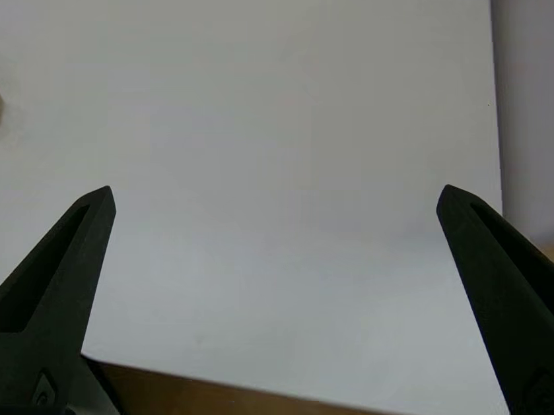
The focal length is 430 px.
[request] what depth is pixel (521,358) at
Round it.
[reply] 4 inches
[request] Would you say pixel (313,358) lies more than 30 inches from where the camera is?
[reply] no
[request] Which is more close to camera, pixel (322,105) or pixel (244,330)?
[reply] pixel (244,330)
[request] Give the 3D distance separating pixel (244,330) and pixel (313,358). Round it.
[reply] 3 inches
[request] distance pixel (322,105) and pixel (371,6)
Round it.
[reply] 7 inches
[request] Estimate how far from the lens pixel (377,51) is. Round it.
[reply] 22 inches
